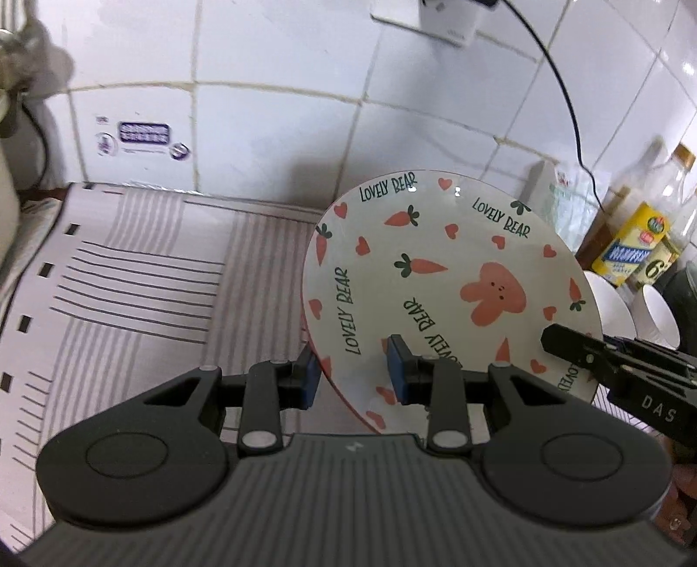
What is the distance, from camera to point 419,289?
0.19 m

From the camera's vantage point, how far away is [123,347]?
20.5 centimetres

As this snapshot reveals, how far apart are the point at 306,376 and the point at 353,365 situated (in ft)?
0.16

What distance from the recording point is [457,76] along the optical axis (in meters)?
0.24

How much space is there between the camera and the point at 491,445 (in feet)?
0.18

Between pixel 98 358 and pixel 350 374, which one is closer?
pixel 350 374

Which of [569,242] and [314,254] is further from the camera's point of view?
[569,242]

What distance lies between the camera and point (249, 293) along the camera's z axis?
264 millimetres

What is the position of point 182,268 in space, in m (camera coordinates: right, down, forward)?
(-0.153, -0.006, 0.259)

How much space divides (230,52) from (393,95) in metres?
0.14

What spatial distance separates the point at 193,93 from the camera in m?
0.23

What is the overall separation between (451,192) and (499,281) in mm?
69

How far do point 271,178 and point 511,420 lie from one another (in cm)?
30.5

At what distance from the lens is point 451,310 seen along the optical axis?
187 millimetres

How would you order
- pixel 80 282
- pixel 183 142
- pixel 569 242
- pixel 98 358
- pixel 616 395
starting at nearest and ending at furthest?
pixel 616 395
pixel 98 358
pixel 80 282
pixel 183 142
pixel 569 242

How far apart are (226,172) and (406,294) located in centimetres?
22.6

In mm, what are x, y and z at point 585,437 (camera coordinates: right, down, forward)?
(51, 36, 52)

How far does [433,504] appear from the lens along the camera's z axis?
0.04 m

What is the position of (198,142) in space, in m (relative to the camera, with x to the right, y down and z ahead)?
(-0.150, -0.127, 0.266)

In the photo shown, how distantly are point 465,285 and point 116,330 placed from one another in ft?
0.87

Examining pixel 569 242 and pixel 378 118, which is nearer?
pixel 378 118

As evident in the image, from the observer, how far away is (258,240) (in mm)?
297

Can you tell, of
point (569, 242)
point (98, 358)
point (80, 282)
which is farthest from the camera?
point (569, 242)
